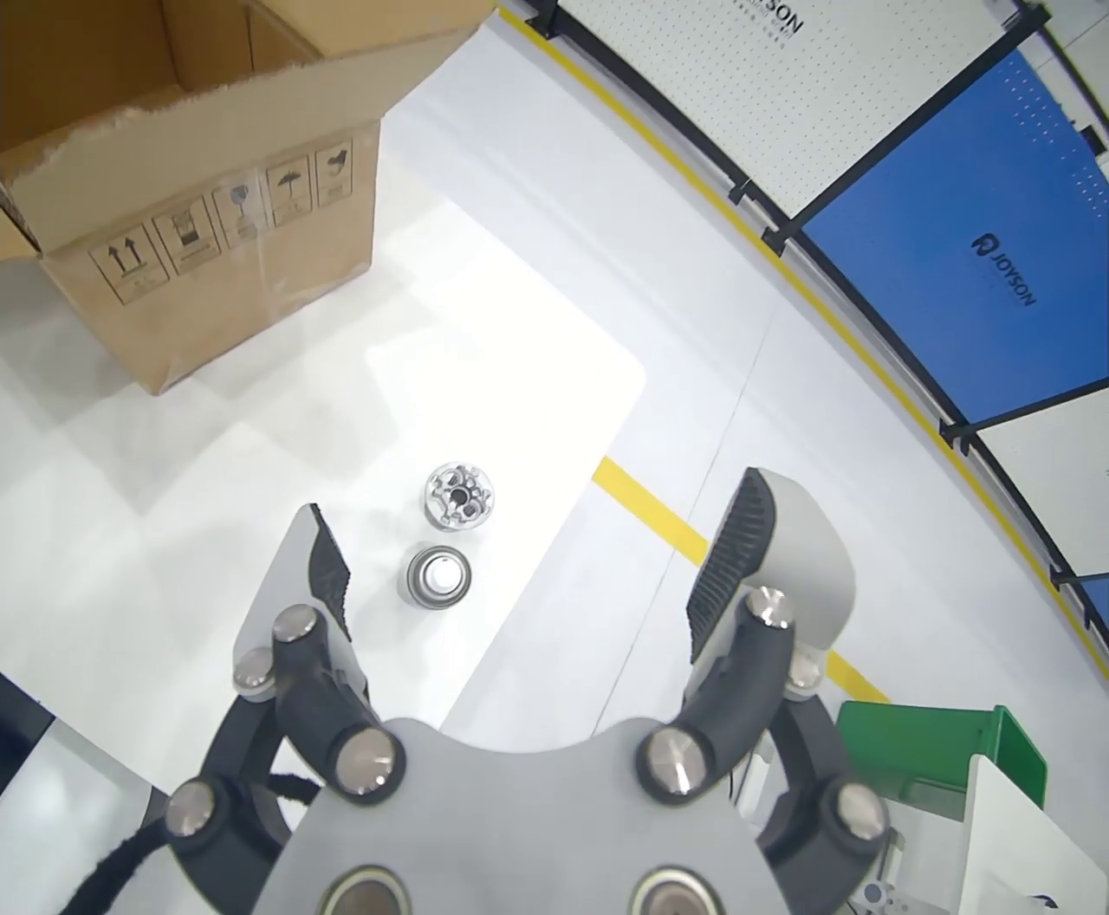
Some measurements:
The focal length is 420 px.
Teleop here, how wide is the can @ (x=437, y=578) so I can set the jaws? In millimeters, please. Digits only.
45
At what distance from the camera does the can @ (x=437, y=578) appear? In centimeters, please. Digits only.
27.8
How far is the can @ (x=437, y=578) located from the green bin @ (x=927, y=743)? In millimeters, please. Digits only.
1581
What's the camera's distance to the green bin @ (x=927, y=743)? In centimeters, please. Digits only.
108.3
